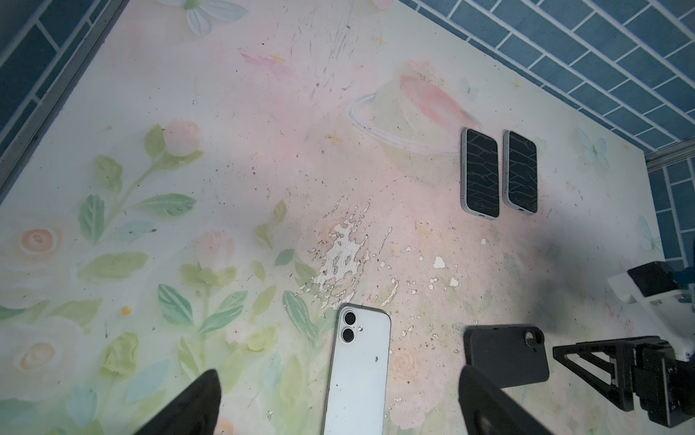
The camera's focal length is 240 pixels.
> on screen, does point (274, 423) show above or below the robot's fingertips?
below
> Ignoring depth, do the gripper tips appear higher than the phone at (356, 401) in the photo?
yes
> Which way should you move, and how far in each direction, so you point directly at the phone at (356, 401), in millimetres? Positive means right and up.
(24, -199)
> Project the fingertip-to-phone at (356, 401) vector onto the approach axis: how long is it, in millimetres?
114
